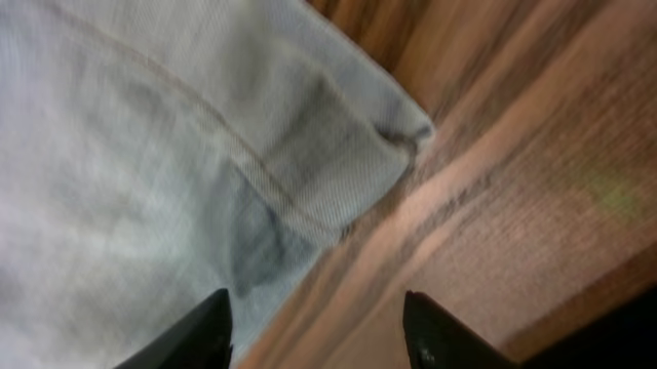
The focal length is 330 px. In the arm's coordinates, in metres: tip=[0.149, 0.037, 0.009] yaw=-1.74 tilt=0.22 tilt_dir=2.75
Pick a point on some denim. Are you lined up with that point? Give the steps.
Denim: pixel (201, 118)
Going straight down, the gripper lands at: (328, 245)
Gap right in the image ≈ -0.032 m
Gap up in the image ≈ 0.048 m
Image right, in the arm's axes = (cos(yaw), sin(yaw)) = (cos(-1.74), sin(-1.74)) = (-0.168, -0.986)
Image up, in the arm's axes = (-sin(yaw), cos(yaw)) = (0.986, -0.168)
Move = gap right × image right + gap up × image up = -0.032 × (-0.168, -0.986) + 0.048 × (0.986, -0.168) = (0.053, 0.023) m
Target = tip + move = (0.149, 0.037) + (0.053, 0.023) = (0.202, 0.060) m
Length of the move = √(0.053² + 0.023²) = 0.058 m
Lined up (within 0.02 m)? 0.058 ≥ 0.02, so no
